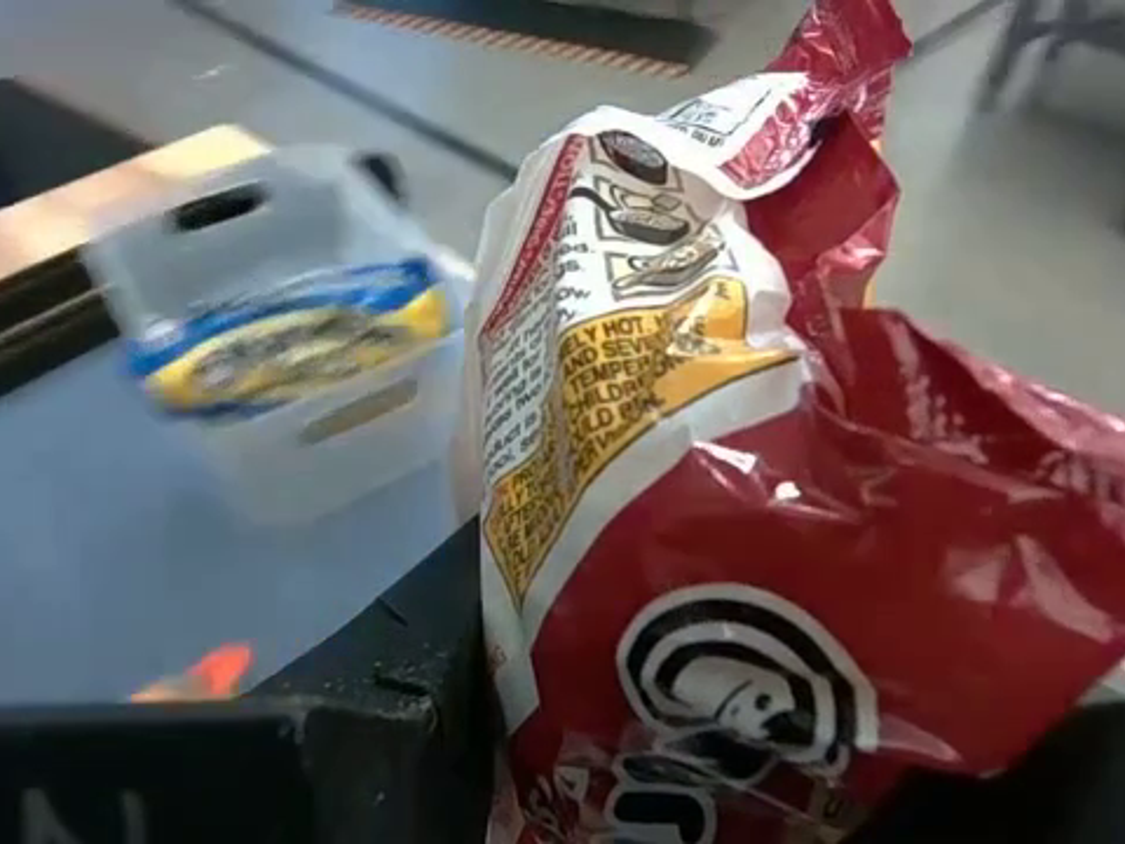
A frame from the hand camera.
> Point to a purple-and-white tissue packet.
The camera can't see the purple-and-white tissue packet from here.
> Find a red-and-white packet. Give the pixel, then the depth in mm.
[633, 751], 69 mm
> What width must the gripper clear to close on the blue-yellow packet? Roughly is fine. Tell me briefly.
About 43 mm.
